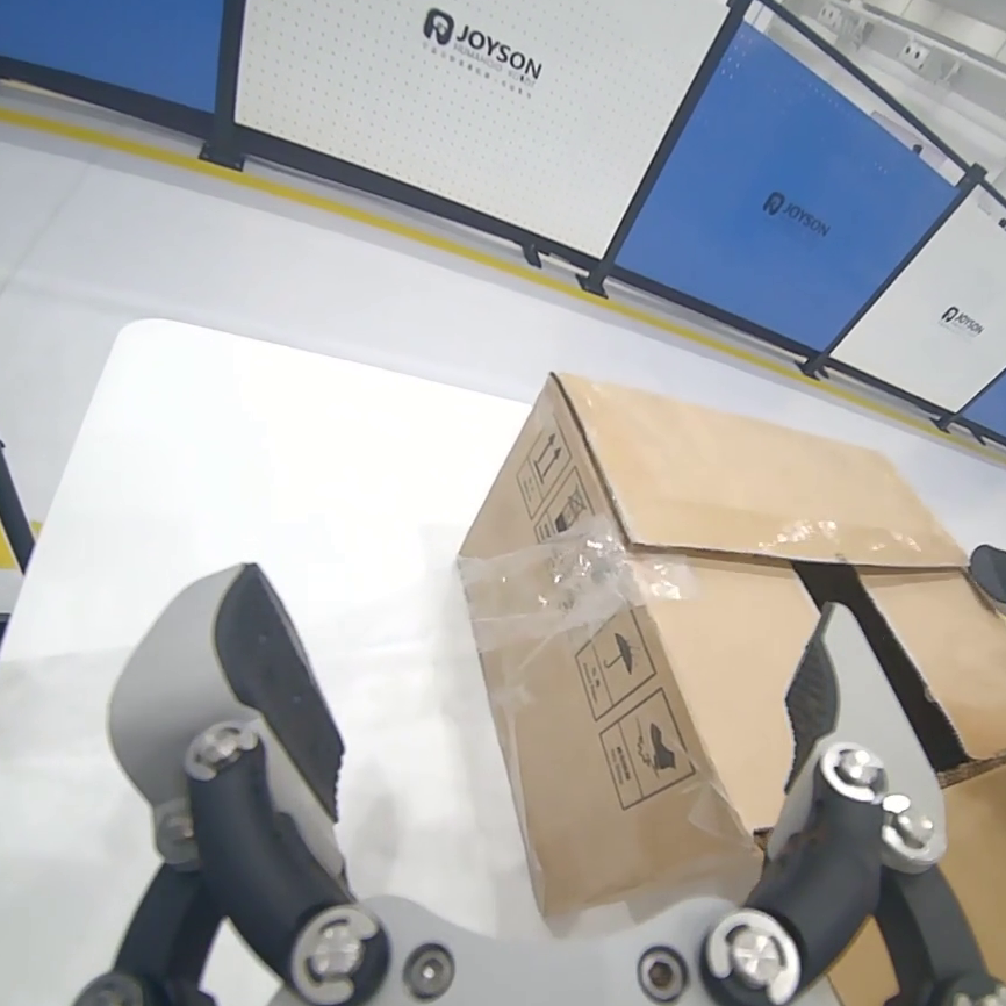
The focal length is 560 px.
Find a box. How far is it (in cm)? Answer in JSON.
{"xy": [652, 554], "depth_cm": 23.7}
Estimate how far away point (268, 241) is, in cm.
165.0
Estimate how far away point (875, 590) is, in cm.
30.6
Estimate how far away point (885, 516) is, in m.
0.350
